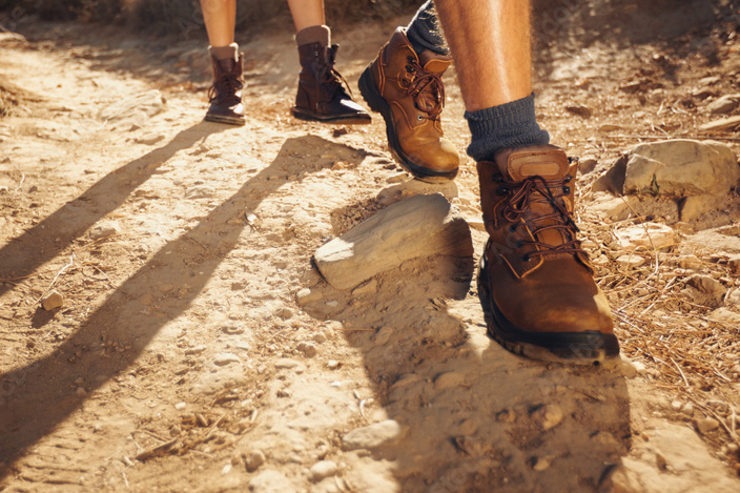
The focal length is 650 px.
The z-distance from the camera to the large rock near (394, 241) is 29.8 inches.
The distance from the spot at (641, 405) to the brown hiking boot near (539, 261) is 5.9 inches.
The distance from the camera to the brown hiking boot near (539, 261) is 24.8 inches.
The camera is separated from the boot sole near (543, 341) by 23.4 inches.
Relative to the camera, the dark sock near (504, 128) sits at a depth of 25.6 inches.
